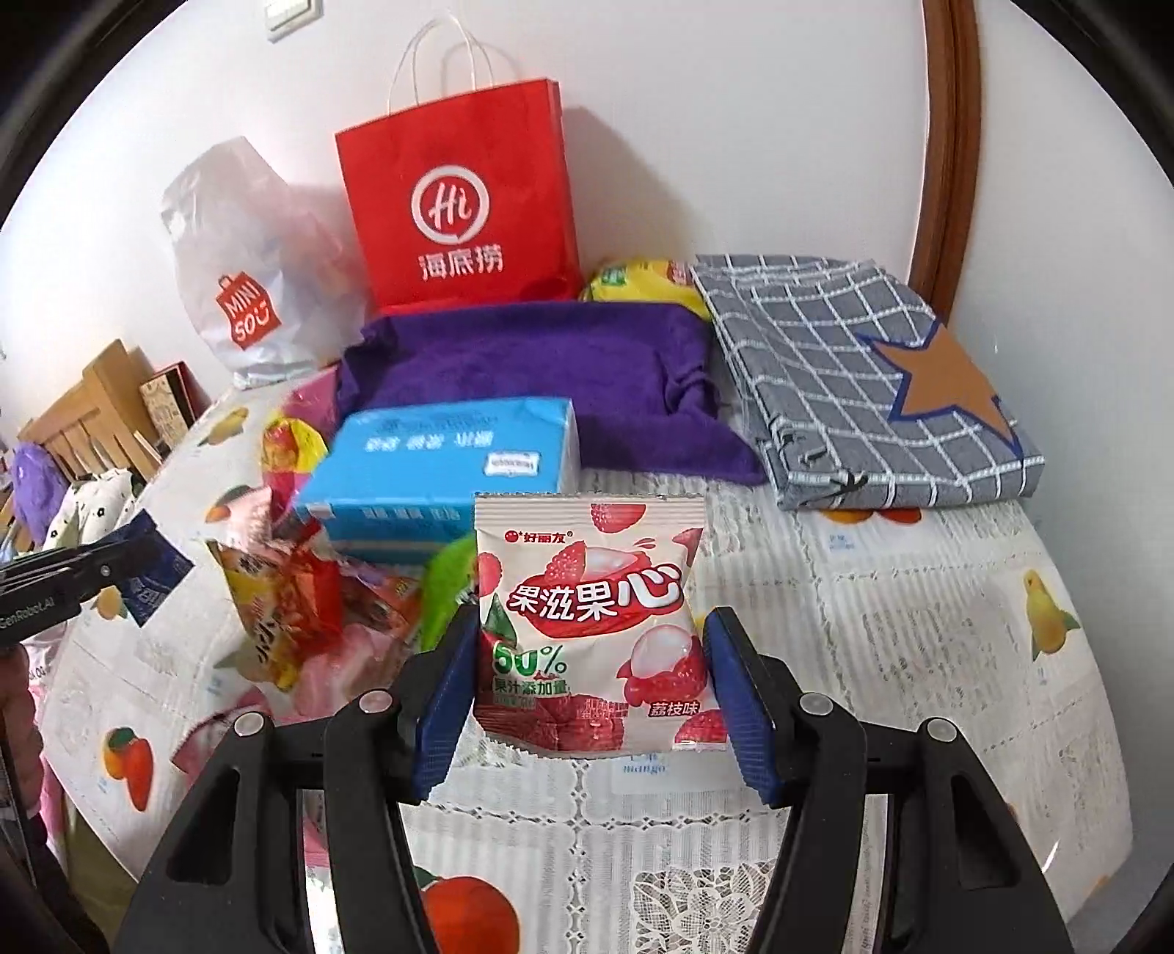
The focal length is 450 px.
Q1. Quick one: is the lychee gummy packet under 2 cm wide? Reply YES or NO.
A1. NO

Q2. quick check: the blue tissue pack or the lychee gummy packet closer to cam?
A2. The lychee gummy packet

